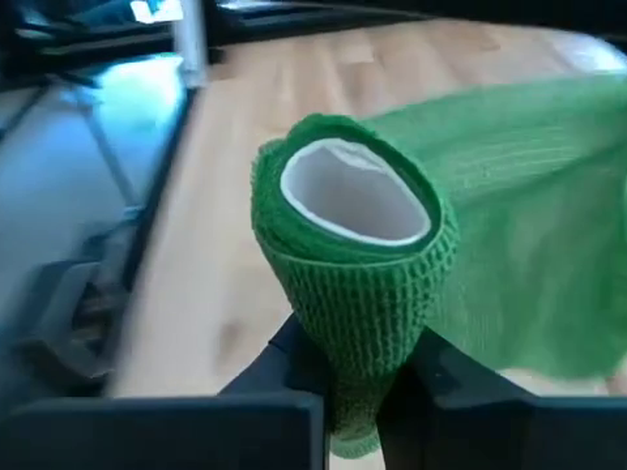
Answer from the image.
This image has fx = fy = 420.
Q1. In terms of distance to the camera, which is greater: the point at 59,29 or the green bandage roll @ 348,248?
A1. The point at 59,29.

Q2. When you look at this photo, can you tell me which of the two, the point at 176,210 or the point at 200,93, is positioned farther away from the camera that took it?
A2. The point at 200,93.

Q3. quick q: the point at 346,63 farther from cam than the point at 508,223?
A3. Yes.

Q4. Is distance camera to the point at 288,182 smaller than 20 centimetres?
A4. Yes.

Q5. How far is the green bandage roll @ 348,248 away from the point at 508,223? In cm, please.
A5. 9.9 centimetres.

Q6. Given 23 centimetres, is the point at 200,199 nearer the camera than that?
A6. No.

